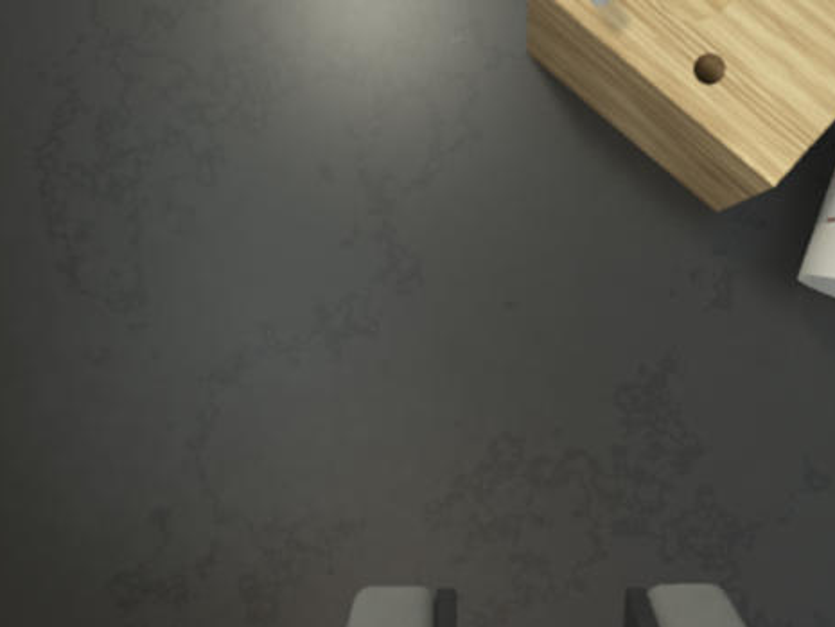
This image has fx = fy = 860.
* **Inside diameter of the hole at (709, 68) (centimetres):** 0.8
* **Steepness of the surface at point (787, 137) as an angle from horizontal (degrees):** 0
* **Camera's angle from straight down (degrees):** 7
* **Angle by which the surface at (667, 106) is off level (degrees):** 89
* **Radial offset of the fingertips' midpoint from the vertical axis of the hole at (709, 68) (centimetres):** 10.4
